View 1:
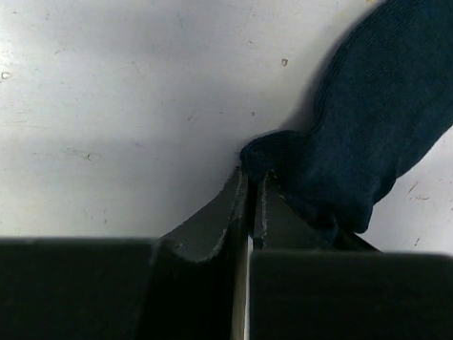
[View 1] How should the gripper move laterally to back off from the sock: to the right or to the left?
left
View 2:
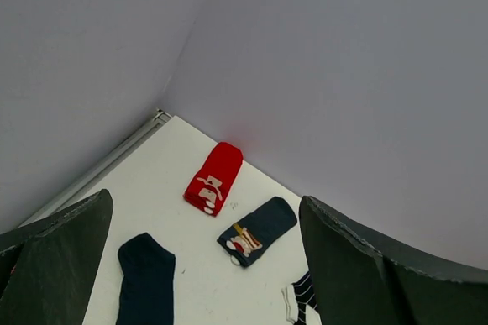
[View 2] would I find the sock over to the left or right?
left
